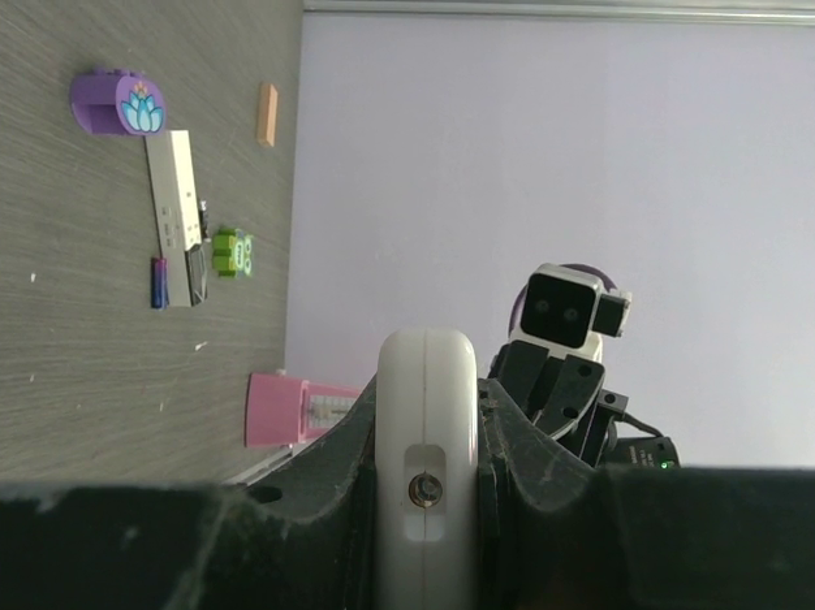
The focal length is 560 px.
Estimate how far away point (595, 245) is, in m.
0.90
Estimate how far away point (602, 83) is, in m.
0.92
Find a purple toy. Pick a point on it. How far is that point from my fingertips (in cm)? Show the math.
Where the fingertips would meet: at (436, 383), depth ≈ 14.9 cm
Purple toy: at (117, 103), depth ≈ 37.0 cm
Ahead = object depth - fingertip depth = 37.0 - 14.9 = 22.1 cm
Right of the fingertips ≈ -21.7 cm
Down from the fingertips ≈ -15.8 cm
Total distance = √(ahead² + right² + down²) = √(22.1² + (-21.7)² + (-15.8)²) = 34.8 cm
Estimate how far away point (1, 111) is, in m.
0.32
